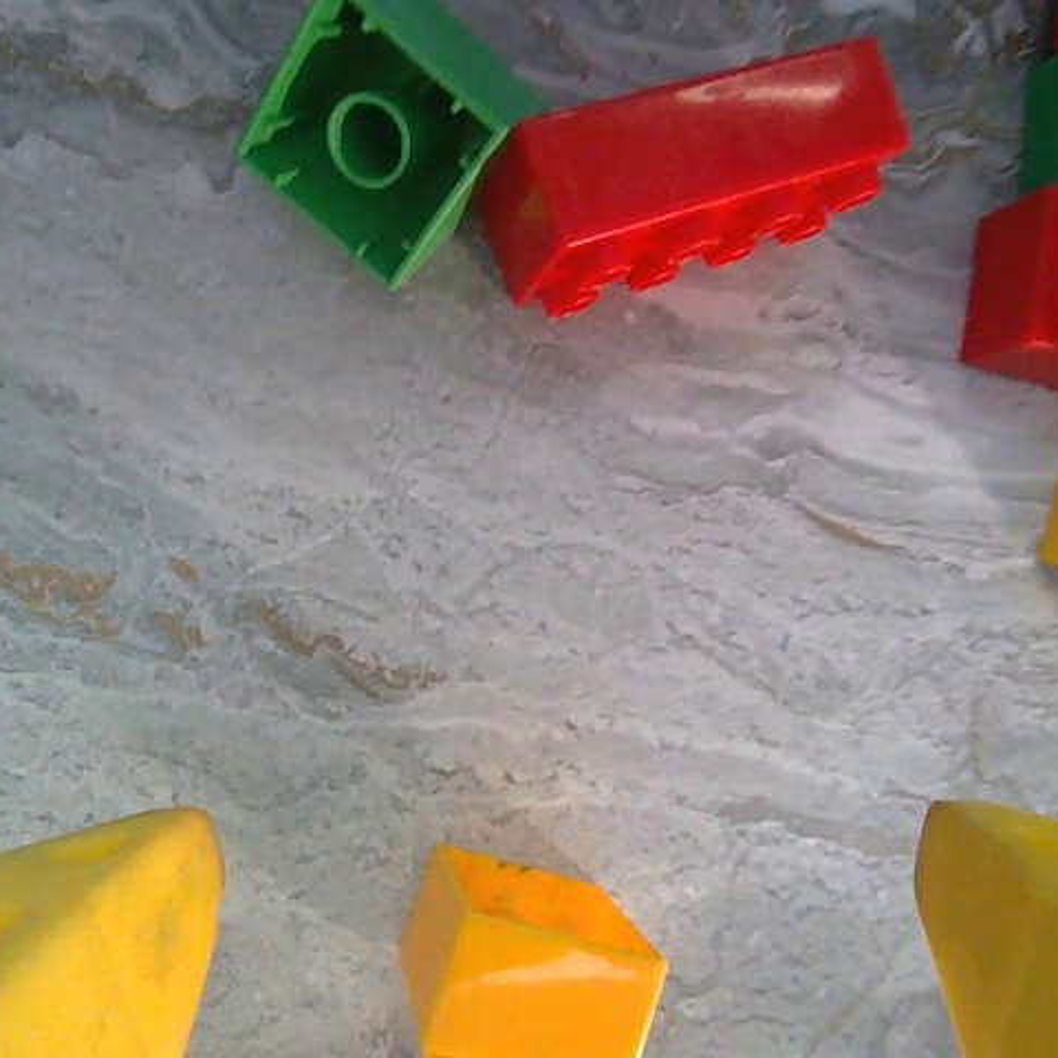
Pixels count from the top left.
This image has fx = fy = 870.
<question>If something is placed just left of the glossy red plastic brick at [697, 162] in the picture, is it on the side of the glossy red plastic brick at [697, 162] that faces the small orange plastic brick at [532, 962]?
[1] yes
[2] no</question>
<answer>[1] yes</answer>
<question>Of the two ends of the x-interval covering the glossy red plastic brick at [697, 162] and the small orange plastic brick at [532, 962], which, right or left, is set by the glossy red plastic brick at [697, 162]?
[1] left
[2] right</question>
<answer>[2] right</answer>
